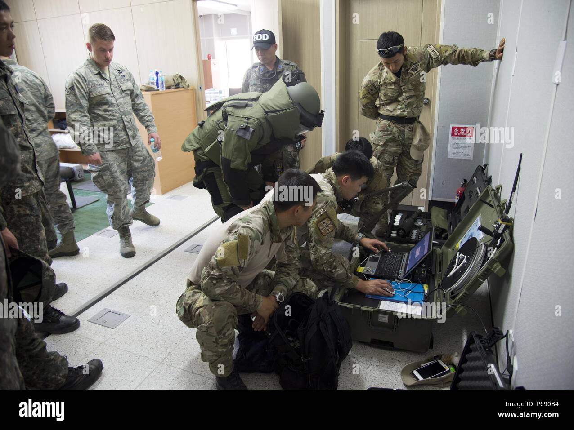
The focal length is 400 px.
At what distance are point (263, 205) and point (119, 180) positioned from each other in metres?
1.79

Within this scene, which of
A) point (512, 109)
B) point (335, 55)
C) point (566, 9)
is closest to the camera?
point (566, 9)

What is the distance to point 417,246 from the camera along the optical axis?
2.33m

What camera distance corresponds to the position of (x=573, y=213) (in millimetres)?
1037

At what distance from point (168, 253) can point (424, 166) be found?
2.42 metres

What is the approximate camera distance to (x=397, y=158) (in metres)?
3.26

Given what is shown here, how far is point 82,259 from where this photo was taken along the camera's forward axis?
307cm

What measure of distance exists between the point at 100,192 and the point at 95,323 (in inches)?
109

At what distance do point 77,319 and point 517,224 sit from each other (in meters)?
2.32

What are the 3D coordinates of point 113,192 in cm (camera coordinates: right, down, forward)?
(-134, -17, 306)

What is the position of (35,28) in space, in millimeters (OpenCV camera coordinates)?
(-3402, -2523, 5367)

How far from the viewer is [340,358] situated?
1.67 meters

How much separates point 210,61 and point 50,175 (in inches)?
197

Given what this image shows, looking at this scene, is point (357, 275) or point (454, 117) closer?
point (357, 275)

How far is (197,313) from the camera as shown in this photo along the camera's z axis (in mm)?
1647

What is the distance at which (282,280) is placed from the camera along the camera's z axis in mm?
1869

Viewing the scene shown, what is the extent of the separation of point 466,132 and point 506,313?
6.58 feet

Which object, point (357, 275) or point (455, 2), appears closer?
point (357, 275)

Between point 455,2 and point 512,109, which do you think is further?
point 455,2

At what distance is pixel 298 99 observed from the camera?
2.43 meters

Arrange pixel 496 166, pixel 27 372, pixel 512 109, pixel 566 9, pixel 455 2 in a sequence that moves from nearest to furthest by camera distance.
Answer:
pixel 566 9 → pixel 27 372 → pixel 512 109 → pixel 496 166 → pixel 455 2

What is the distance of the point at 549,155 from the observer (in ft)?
4.11

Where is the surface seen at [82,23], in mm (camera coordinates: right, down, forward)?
(-2594, -2432, 5035)
